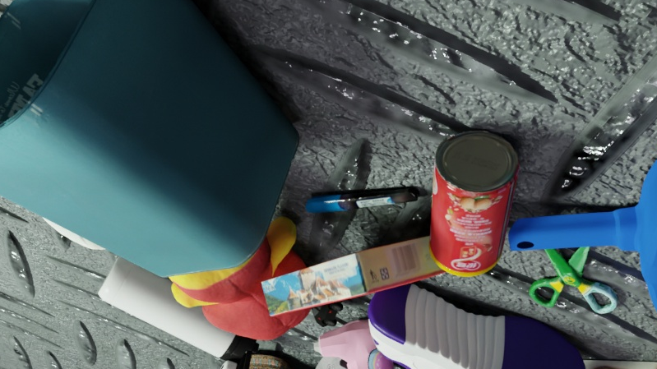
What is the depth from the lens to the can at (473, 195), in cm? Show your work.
Edge pixels: (480, 130), (464, 276)
True span across the view ≈ 12.5 cm
Span in the image = √((480 - 464)² + (276 - 130)²) = 147 px
Focal length ≈ 750 px
Distance from the camera = focal length · true span / span in the image = 750 · 12.5 / 147 = 63.8 cm
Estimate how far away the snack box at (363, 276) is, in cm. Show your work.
Edge pixels: (266, 299), (431, 255)
True span across the view ≈ 16.7 cm
Span in the image = √((431 - 266)² + (299 - 255)²) = 171 px
Distance from the camera = focal length · true span / span in the image = 750 · 16.7 / 171 = 73.2 cm
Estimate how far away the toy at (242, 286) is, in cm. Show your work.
Edge pixels: (173, 295), (296, 227)
True span across the view ≈ 15.1 cm
Span in the image = √((296 - 173)² + (295 - 227)²) = 141 px
Distance from the camera = focal length · true span / span in the image = 750 · 15.1 / 141 = 80.3 cm
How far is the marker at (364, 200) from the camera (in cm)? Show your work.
Edge pixels: (305, 204), (424, 192)
True span across the view ≈ 11.5 cm
Span in the image = √((424 - 305)² + (204 - 192)²) = 120 px
Distance from the camera = focal length · true span / span in the image = 750 · 11.5 / 120 = 71.9 cm
